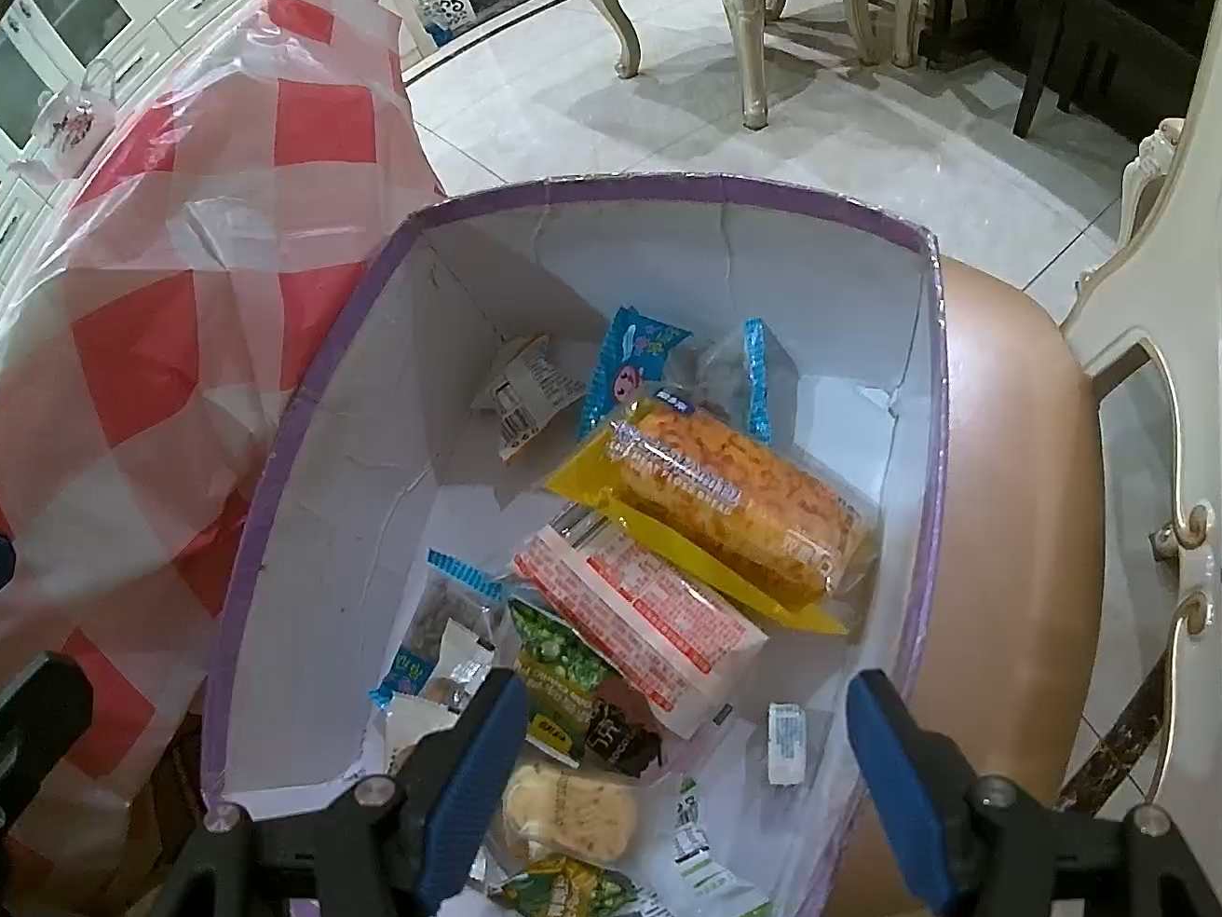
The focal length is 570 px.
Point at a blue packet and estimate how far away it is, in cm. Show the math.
Position in the image: (634, 347)
Edges: (579, 436), (656, 320)
Size in the image = sqrt((656 - 579)^2 + (436 - 320)^2) = 139 px
True size ≈ 6.5 cm
Depth = focal length * true size / size in the image = 570 * 6.5 / 139 = 26.7 cm
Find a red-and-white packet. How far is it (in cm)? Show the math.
Position in the image: (671, 637)
Edges: (537, 534), (730, 692)
Size in the image = sqrt((730 - 537)^2 + (692 - 534)^2) = 249 px
True size ≈ 9.6 cm
Depth = focal length * true size / size in the image = 570 * 9.6 / 249 = 22.0 cm
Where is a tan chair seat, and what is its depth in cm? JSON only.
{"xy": [1017, 595], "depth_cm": 25.3}
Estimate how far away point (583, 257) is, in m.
0.241
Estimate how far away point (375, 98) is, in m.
0.202
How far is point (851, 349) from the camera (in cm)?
24.1
